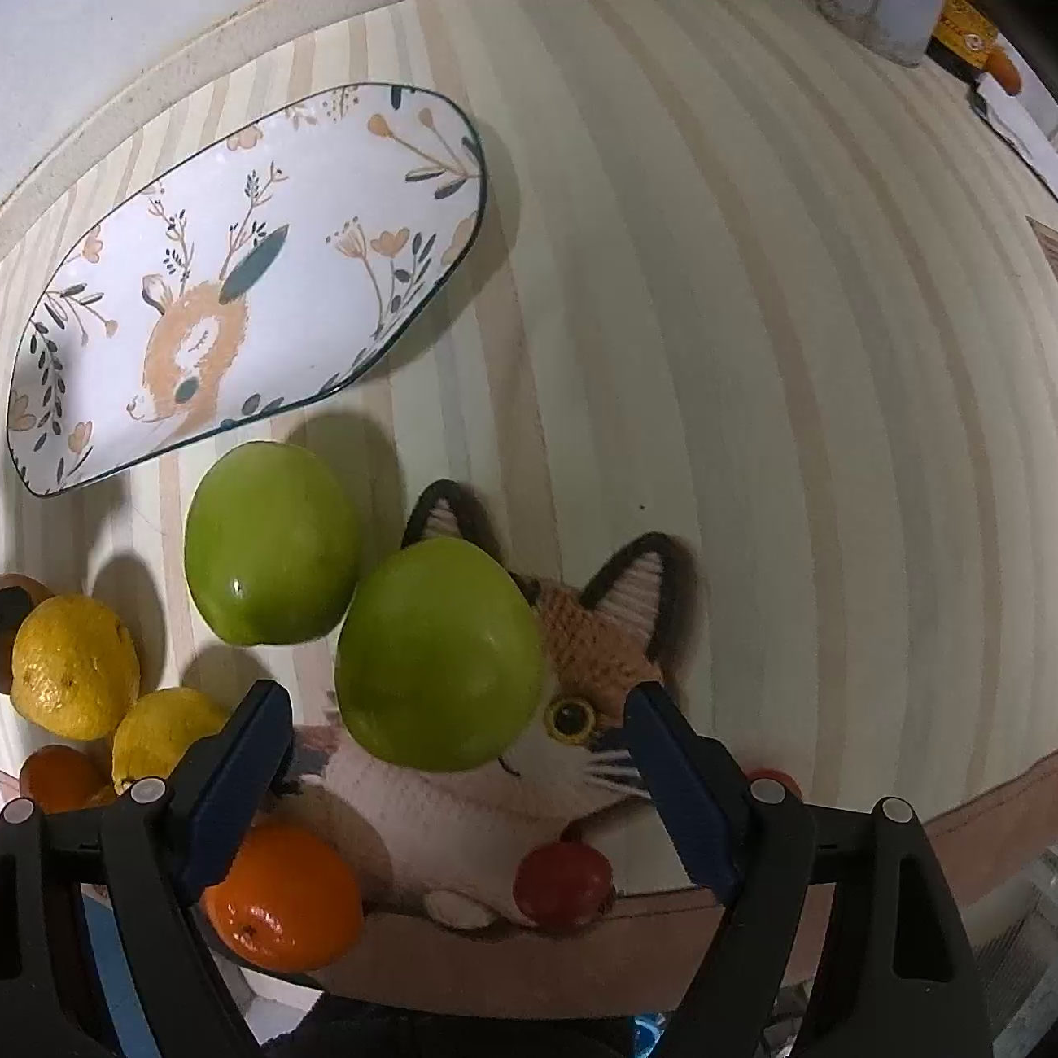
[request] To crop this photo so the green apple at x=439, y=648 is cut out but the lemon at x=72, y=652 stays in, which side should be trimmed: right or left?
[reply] right
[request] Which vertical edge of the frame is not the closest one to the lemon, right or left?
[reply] right
